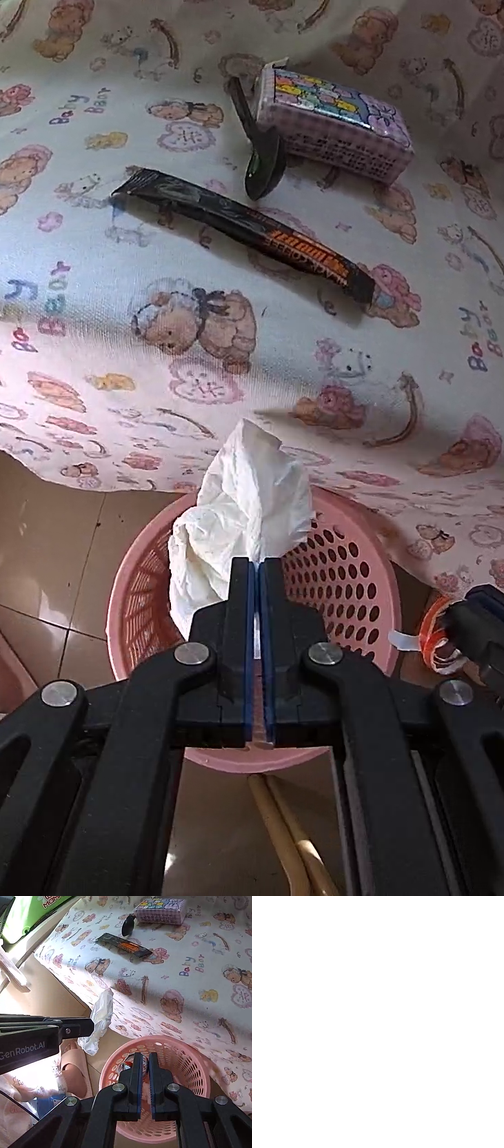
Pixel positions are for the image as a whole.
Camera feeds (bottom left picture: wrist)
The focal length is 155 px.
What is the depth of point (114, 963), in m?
0.18
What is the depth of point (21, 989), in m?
0.32
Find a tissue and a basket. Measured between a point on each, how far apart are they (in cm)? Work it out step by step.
Tissue: at (101, 1013), depth ≈ 16.6 cm
Basket: at (185, 1056), depth ≈ 35.4 cm
Offset in the image plane ≈ 17.6 cm
Depth offset = 35.4 − 16.6 = 18.8 cm
Total distance = √(offset in the image plane² + depth offset²) = √(17.6² + 18.8²) = 25.8 cm
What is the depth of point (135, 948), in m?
0.17
